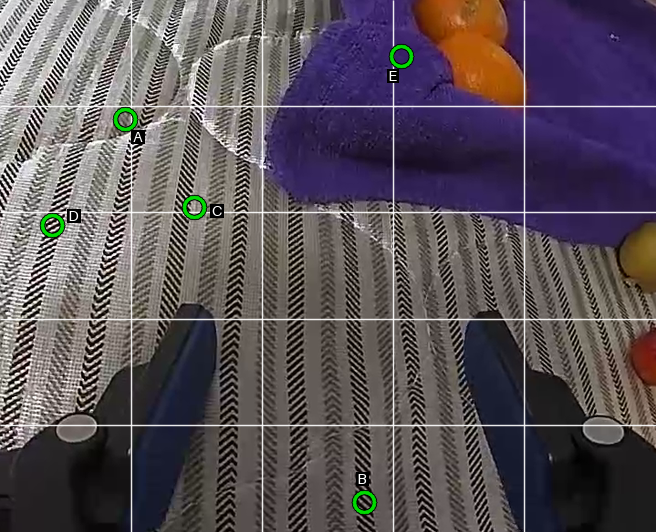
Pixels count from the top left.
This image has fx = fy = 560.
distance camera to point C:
14cm
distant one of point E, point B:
Point E
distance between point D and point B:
10cm
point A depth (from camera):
15cm
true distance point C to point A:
3cm
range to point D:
12cm
